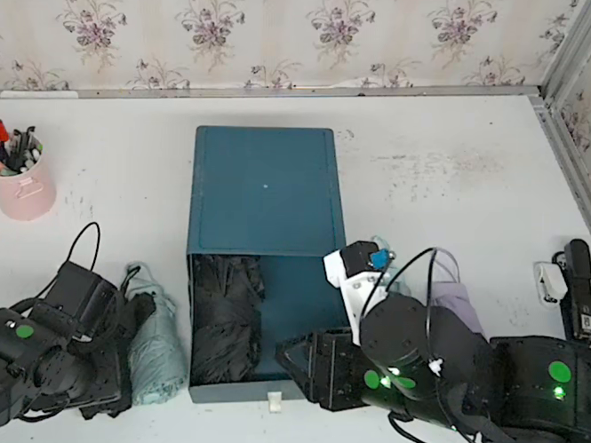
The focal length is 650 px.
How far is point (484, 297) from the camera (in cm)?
94.9
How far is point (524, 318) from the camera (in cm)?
94.4
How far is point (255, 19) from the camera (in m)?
1.16
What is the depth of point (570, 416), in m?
0.44
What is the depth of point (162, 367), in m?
0.84
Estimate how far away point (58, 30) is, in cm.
116.1
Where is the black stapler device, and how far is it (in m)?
(566, 281), 0.939 m
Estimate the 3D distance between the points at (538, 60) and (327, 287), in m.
0.86
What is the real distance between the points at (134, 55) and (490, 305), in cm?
73.6
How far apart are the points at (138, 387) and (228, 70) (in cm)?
62.1
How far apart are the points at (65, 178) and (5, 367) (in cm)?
58.5
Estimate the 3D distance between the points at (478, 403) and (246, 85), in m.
0.87
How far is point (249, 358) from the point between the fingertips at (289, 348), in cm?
6.0
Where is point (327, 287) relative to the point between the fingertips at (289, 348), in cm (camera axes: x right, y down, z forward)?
3.2, -7.2, -4.6
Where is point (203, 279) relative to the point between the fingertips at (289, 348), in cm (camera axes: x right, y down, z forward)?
-9.1, -5.4, 8.9
